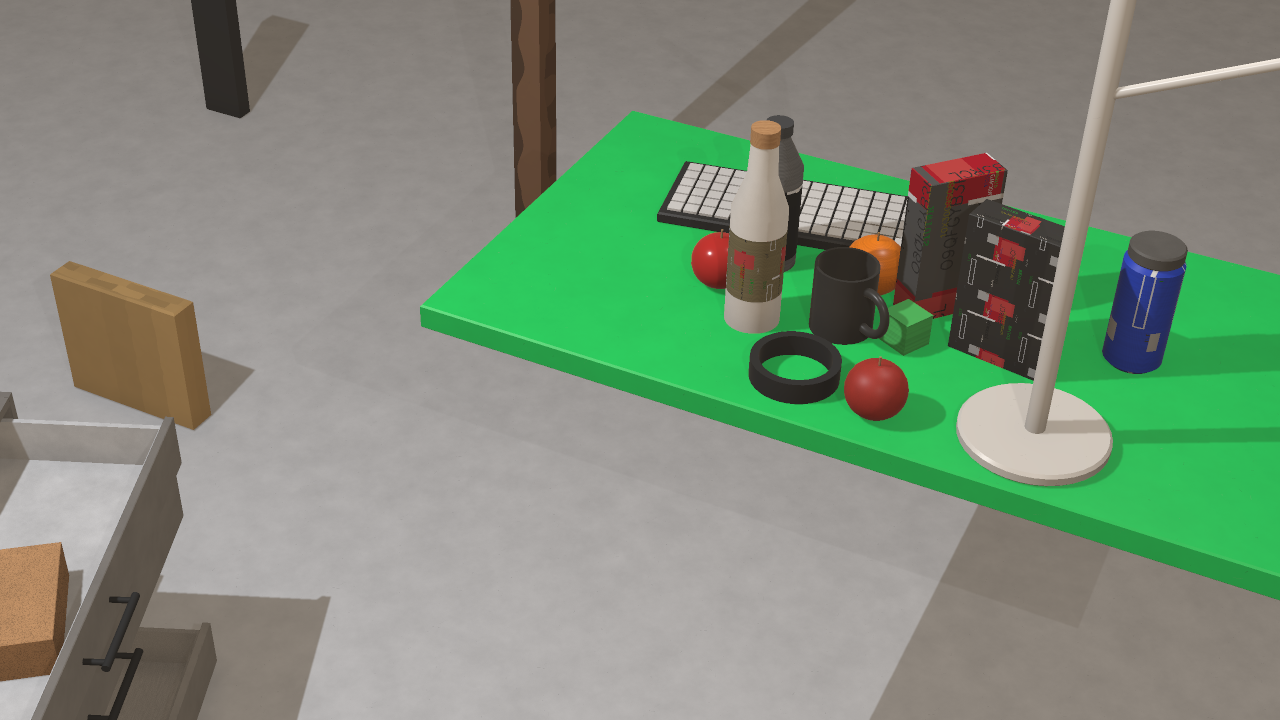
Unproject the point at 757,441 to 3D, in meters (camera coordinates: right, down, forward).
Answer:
(0.218, 0.151, 3.116)

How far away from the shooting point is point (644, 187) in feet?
6.66

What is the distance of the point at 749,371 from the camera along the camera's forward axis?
1.72 metres

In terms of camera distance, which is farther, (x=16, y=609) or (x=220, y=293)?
(x=220, y=293)

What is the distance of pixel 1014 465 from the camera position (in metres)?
1.60

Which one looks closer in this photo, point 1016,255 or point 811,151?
point 1016,255

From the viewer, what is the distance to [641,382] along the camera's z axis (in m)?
1.73

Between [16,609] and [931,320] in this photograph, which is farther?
[16,609]

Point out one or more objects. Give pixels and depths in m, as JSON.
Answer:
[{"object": "box", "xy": [1005, 286], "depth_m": 1.694}, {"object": "mug", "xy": [846, 297], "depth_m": 1.738}]

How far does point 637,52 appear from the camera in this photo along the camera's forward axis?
14.519 ft

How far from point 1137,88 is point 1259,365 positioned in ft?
1.59

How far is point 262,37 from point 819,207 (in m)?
2.83

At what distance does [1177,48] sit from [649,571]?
99.32 inches

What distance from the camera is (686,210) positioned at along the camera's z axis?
6.413 feet

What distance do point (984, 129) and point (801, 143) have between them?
0.47 m

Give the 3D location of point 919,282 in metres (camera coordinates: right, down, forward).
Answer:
(0.296, -0.082, 1.776)

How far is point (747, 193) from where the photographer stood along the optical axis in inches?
67.01

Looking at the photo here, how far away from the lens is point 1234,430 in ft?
5.48
